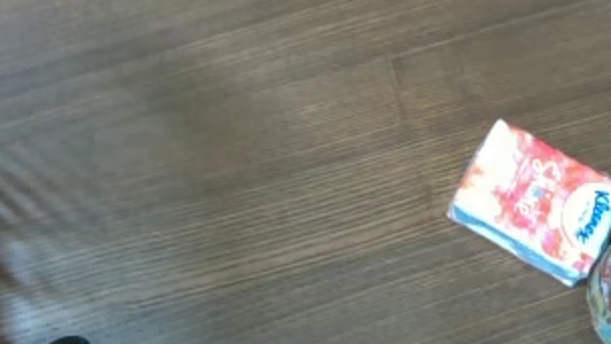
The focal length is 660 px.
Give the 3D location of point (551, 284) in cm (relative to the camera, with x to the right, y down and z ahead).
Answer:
(12.3, 5.7, 31.4)

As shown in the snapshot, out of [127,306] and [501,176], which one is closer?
[501,176]

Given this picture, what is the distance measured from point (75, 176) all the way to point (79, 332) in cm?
7.9

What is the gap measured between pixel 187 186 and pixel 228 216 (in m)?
0.03

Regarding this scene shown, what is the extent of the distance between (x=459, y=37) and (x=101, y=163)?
8.03 inches

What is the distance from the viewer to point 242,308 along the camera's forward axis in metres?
0.33

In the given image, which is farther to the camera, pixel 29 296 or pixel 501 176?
pixel 29 296

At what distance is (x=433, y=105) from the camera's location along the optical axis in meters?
0.35

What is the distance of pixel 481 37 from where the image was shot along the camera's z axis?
1.183 ft

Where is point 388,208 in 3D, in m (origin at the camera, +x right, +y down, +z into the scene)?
(0.044, 0.019, 0.335)

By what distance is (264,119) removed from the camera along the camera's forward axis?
0.36m

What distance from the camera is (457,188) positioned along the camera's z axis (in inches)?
13.18

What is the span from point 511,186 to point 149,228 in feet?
0.59

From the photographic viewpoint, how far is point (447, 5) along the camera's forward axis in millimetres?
369

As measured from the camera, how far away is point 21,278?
1.128 ft

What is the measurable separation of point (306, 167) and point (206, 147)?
0.176ft

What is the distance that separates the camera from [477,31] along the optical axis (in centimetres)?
36.2

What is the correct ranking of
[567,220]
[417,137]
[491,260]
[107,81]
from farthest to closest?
[107,81], [417,137], [491,260], [567,220]

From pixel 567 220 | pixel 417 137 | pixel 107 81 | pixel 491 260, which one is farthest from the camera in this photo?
pixel 107 81

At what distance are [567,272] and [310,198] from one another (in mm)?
133

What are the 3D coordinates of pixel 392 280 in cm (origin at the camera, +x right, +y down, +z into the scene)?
(4.4, 5.4, 32.4)

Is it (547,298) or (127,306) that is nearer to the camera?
(547,298)

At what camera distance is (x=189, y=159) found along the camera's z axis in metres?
0.35
